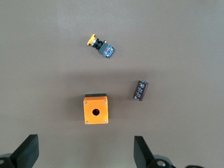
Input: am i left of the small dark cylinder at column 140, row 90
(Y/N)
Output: Y.
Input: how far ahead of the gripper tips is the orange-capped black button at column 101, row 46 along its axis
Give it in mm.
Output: That'd be 337 mm.
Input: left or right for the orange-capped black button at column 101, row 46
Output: Right!
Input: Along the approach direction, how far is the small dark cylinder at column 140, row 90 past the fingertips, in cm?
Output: About 35.4 cm, forward only.
